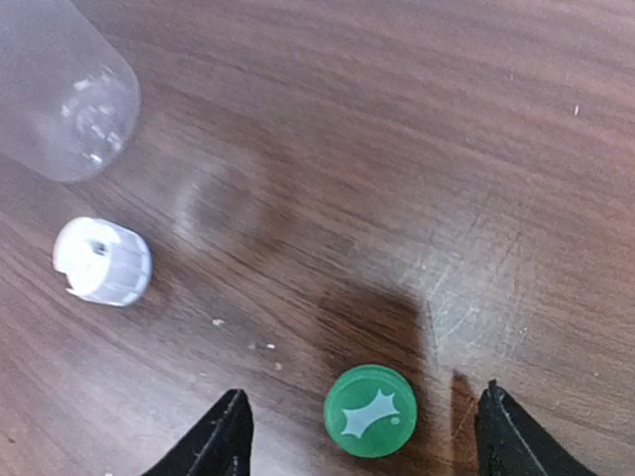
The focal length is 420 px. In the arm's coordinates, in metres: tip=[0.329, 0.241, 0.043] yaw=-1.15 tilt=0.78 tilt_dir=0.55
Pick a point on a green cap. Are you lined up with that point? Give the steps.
Green cap: pixel (370, 410)
Going straight down, the gripper lands at: (374, 400)
Gap right in the image ≈ -0.001 m
Gap up in the image ≈ -0.003 m
Image right, in the arm's axes = (cos(yaw), sin(yaw)) = (cos(-1.15), sin(-1.15)) = (0.408, -0.913)
Image up, in the arm's axes = (-sin(yaw), cos(yaw)) = (0.913, 0.408)
Move = gap right * image right + gap up * image up = -0.001 * (0.408, -0.913) + (-0.003) * (0.913, 0.408) = (-0.003, 0.000) m
Target = tip + move = (0.329, 0.241) + (-0.003, 0.000) = (0.326, 0.241) m
Length of the move = sqrt((-0.003)^2 + 0.000^2) = 0.003 m
Lined up (within 0.02 m)? 0.003 < 0.02, so yes
